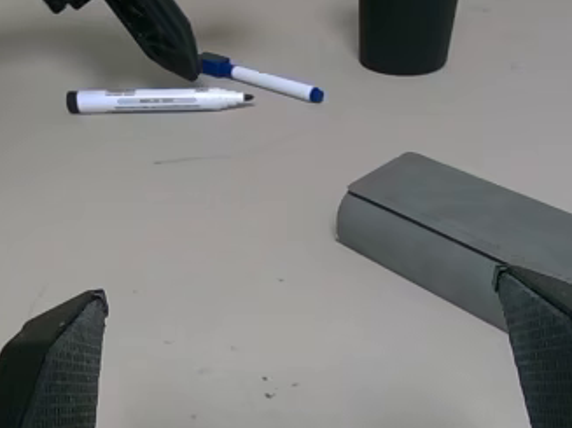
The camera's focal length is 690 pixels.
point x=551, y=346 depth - 10.6cm.
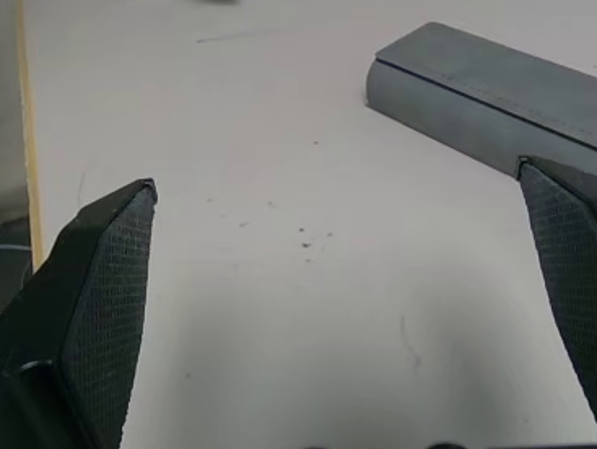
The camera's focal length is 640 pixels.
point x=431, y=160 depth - 26.6cm.
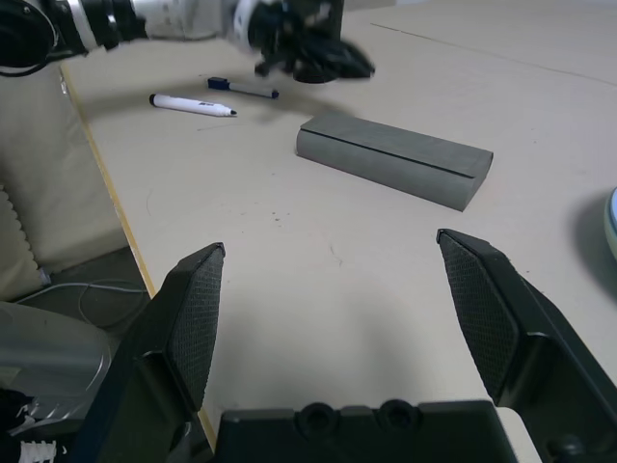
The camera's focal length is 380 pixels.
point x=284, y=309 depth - 21.0cm.
